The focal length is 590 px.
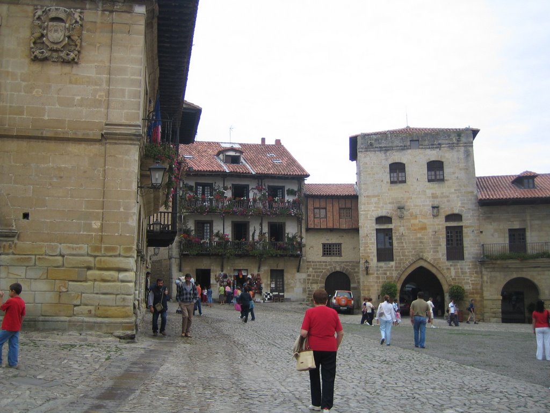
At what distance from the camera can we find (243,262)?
3962 cm

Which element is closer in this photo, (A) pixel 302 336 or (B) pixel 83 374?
(A) pixel 302 336

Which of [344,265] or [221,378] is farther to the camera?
[344,265]

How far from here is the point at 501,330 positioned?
27438 mm

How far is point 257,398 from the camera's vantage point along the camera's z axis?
771 centimetres

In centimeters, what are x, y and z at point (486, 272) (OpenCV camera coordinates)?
(1331, 418, 3706)

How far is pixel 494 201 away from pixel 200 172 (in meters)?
19.1

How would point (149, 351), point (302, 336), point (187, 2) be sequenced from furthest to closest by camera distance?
1. point (187, 2)
2. point (149, 351)
3. point (302, 336)

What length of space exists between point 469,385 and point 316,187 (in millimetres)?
33671

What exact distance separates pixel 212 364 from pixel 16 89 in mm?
7409

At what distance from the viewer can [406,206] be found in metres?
38.8

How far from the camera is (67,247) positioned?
1263 cm

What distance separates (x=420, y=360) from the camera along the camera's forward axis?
1286cm

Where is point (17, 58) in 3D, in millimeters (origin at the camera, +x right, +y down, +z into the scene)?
(-5664, -3249, 12969)

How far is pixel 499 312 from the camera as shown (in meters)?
36.5

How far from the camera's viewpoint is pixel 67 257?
1259 cm

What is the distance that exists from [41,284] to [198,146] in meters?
31.9

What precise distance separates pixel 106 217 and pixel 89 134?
1.88m

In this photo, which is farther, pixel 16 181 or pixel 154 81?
pixel 154 81

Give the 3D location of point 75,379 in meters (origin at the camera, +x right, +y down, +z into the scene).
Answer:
(-2.79, 2.42, 8.23)

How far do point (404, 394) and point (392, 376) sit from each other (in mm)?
1883

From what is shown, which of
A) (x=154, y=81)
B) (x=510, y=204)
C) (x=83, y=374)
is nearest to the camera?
(x=83, y=374)

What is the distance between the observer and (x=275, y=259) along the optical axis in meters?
40.1
